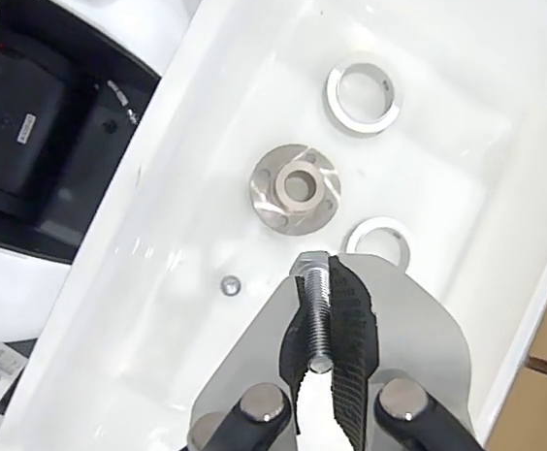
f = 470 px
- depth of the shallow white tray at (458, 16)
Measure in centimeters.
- About 32.0 centimeters.
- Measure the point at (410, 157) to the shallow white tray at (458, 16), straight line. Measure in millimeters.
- About 105 millimeters.
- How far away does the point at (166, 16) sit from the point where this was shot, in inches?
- About 24.5 inches.
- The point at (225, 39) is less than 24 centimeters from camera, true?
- No.
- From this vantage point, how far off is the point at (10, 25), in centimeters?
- About 65.1 centimeters.
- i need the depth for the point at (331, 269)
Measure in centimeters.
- About 12.6 centimeters.
